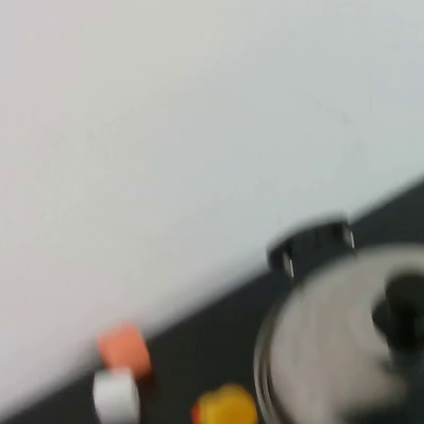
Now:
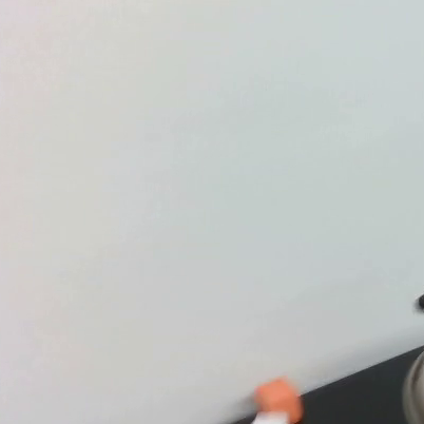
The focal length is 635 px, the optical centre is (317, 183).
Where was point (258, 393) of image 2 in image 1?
[101, 344]
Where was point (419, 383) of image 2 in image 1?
[268, 363]
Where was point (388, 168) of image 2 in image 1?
[224, 88]
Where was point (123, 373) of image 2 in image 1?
out of view
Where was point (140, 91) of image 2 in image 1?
out of view
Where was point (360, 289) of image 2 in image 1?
[204, 221]
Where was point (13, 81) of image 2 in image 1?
out of view
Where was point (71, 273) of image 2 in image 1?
out of view
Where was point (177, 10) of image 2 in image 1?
out of view
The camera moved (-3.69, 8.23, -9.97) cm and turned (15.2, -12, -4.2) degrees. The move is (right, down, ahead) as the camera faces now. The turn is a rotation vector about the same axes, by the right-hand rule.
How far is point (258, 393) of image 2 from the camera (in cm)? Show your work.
In image 1: (101, 344)
Lens distortion: small
Corrected for the turn = (101, 344) rotated by (-15.2, 12, 4.2) degrees = (209, 514)
Disparity in y = 514 - 393 = 121 px
Pixels from centre = 514 - 183 = 331 px
Depth = (focal length · move down - pixels from centre · move ahead) / disparity = (635 · 8.23 - 331 · (-9.97)) / 121 = (5226.05 - (-3300.07)) / 121 = 8526.12 / 121 = 70.5 cm
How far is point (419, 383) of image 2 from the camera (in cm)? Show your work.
In image 1: (268, 363)
Lens distortion: small
Corrected for the turn = (268, 363) rotated by (-15.2, 12, 4.2) degrees = (383, 567)
Disparity in y = 567 - 383 = 184 px
Pixels from centre = 567 - 183 = 384 px
Depth = (focal length · move down - pixels from centre · move ahead) / disparity = (635 · 8.23 - 384 · (-9.97)) / 184 = (5226.05 - (-3828.48)) / 184 = 9054.53 / 184 = 49.2 cm
